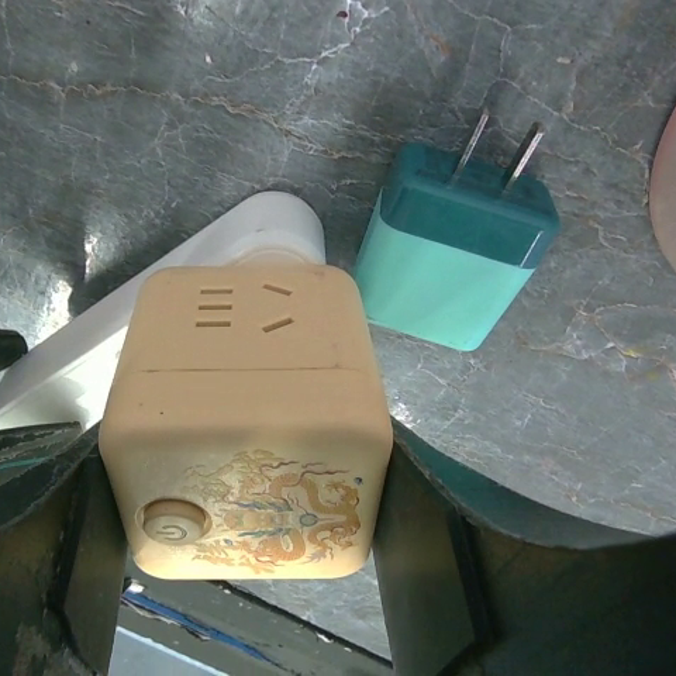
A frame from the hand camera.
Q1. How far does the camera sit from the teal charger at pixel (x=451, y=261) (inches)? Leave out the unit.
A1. 5.4

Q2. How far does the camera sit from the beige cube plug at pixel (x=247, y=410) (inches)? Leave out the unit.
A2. 4.0

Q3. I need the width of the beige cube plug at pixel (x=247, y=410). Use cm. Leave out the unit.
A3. 5.5

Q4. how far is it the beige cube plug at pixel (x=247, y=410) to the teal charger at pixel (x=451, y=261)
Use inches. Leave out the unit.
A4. 2.7

